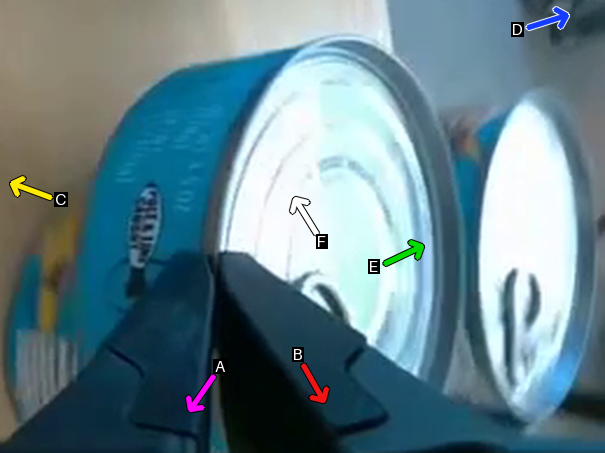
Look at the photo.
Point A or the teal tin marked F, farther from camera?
the teal tin marked F

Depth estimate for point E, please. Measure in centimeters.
about 16.8 centimetres

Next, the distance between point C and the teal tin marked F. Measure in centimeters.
about 6.8 centimetres

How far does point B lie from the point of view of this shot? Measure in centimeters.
about 6.8 centimetres

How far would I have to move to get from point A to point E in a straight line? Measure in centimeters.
about 10.9 centimetres

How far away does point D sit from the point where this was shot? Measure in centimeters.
about 277.9 centimetres

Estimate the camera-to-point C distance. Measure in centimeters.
about 16.1 centimetres

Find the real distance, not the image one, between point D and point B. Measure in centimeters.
about 294.8 centimetres

